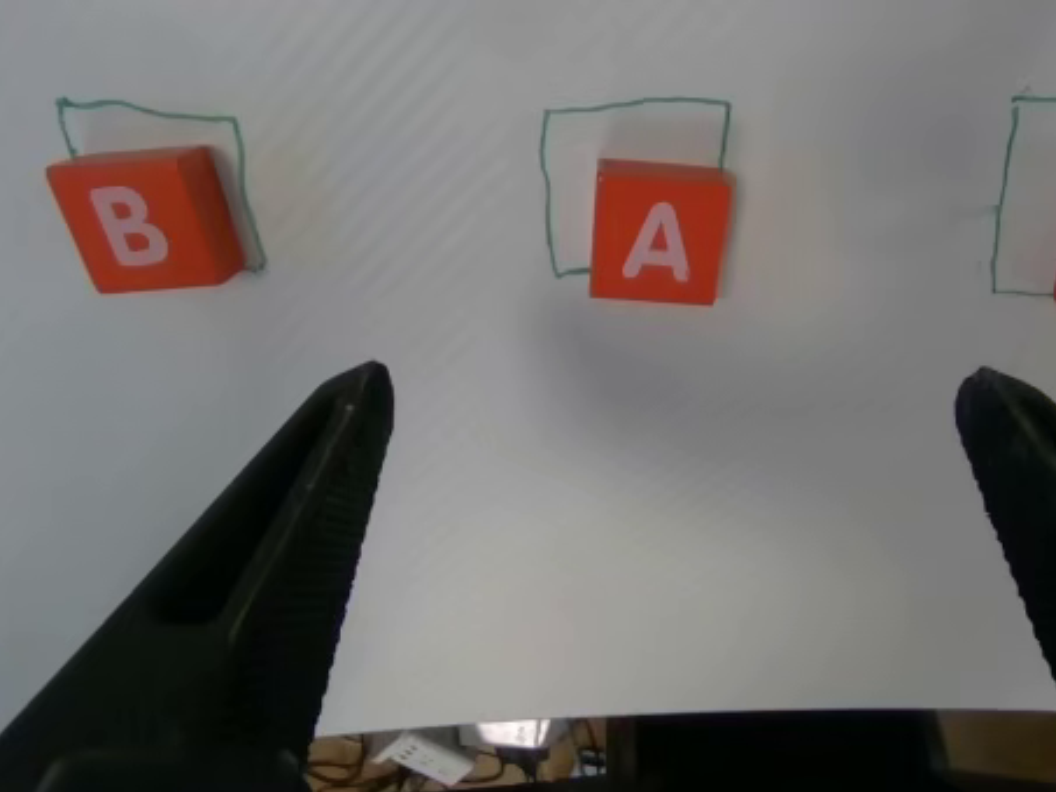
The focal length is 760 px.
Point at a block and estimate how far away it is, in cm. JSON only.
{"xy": [141, 199], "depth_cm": 16.3}
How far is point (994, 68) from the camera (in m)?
0.164
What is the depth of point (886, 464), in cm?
21.5
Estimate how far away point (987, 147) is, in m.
0.172
